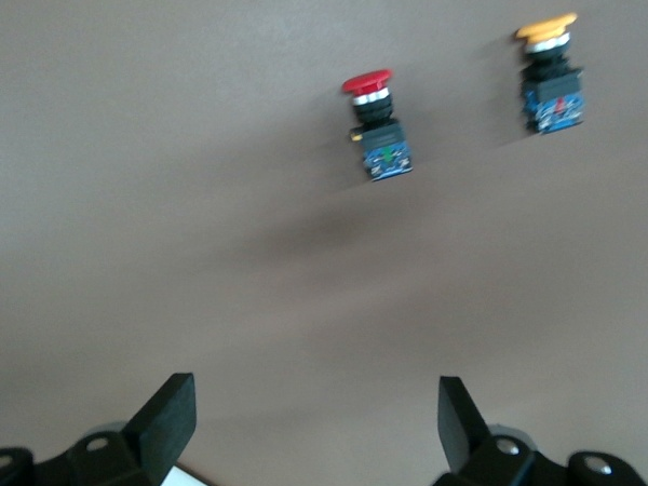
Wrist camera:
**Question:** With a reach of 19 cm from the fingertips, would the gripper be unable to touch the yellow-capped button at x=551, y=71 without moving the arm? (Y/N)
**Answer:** Y

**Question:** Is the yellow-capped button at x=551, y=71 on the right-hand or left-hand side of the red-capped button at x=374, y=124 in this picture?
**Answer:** Right

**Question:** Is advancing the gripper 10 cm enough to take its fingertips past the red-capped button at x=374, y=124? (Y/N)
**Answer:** N

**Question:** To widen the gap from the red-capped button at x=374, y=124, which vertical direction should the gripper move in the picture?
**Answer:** Down

